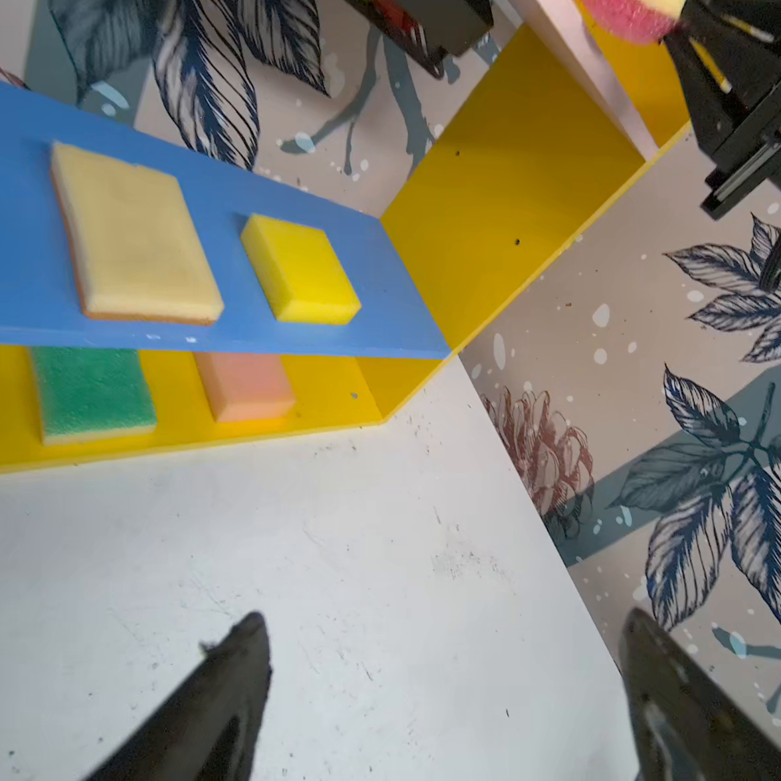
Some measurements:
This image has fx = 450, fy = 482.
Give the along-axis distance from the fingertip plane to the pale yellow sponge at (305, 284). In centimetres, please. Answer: 28.3 centimetres
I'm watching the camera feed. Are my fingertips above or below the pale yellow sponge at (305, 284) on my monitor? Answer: below
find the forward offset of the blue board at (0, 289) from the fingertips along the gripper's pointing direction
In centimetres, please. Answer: 16.0 centimetres
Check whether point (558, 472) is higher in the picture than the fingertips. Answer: yes
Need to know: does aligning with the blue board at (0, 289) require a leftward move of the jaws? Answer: yes
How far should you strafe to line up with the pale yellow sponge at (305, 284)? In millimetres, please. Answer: left 103 millimetres
